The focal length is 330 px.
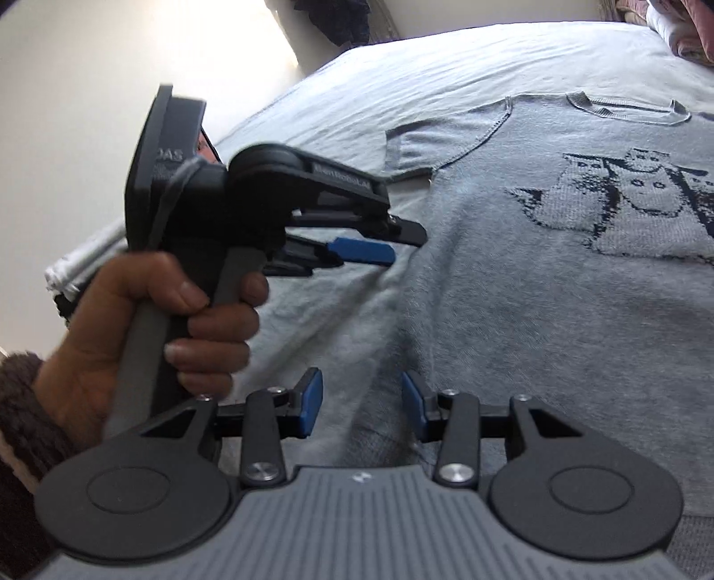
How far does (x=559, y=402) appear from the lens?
139 millimetres

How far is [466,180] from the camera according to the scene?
0.286 meters

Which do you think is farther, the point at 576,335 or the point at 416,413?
the point at 576,335

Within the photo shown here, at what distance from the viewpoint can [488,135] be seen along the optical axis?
32.6cm

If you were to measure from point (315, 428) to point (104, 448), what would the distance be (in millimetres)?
149

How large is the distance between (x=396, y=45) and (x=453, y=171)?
1367 millimetres

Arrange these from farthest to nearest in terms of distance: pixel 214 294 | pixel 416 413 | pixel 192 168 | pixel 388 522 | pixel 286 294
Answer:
1. pixel 286 294
2. pixel 214 294
3. pixel 192 168
4. pixel 416 413
5. pixel 388 522

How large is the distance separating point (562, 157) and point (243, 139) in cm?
86.1

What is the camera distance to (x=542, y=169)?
257mm

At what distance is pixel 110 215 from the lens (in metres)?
1.121

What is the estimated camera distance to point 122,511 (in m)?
0.038

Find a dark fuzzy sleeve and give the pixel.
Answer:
(20, 411)

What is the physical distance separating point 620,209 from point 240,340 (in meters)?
0.275

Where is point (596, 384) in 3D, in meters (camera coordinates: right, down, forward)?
(0.121, 0.045, 0.134)

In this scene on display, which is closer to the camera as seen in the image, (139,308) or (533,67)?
(139,308)

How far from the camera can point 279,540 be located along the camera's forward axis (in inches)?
1.58

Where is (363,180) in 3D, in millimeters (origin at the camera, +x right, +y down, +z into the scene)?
(1, -61, 166)

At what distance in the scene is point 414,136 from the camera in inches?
15.43
